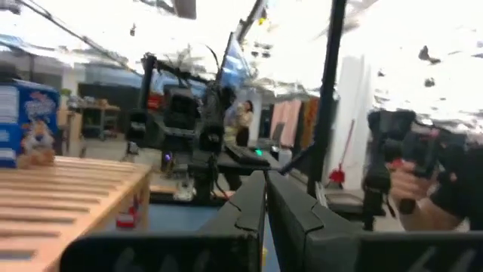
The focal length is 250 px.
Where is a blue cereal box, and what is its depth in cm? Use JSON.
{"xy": [29, 98], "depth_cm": 36.0}
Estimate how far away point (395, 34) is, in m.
3.91
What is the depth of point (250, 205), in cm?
7.2
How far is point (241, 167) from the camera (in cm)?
131.5
